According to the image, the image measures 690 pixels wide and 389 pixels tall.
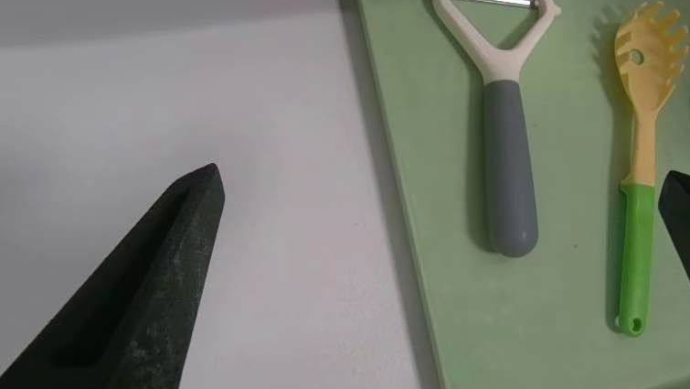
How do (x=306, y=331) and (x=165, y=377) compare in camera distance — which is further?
(x=306, y=331)

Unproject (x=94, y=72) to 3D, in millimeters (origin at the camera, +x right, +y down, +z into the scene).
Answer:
(-110, -54, 270)

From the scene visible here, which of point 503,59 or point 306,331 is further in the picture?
point 503,59

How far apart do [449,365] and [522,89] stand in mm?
145

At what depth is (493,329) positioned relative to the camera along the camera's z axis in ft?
0.906

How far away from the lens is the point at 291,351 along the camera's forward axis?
26.2 cm

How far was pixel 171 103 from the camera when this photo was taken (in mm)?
273

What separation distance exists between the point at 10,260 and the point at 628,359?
0.287 m

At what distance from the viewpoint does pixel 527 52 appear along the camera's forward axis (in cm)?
29.6

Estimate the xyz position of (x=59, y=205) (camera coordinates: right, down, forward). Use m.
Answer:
(-0.119, 0.005, 0.258)

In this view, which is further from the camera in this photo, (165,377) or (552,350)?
(552,350)

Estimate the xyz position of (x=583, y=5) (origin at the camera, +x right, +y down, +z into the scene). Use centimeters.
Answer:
(13.3, -10.5, 31.9)

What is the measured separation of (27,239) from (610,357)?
273mm

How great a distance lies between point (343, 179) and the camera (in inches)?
11.02

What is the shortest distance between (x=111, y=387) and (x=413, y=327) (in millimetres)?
211

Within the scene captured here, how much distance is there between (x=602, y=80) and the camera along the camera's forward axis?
0.312 meters

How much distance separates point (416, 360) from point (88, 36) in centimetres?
20.8

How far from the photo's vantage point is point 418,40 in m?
0.296

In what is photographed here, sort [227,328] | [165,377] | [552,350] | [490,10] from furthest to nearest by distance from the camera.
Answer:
[490,10]
[552,350]
[227,328]
[165,377]

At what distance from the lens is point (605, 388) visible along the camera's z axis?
28.0cm

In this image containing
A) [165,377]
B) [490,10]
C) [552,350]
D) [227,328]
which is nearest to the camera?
[165,377]

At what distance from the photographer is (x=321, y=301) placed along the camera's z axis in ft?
0.879

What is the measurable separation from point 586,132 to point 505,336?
0.382 feet
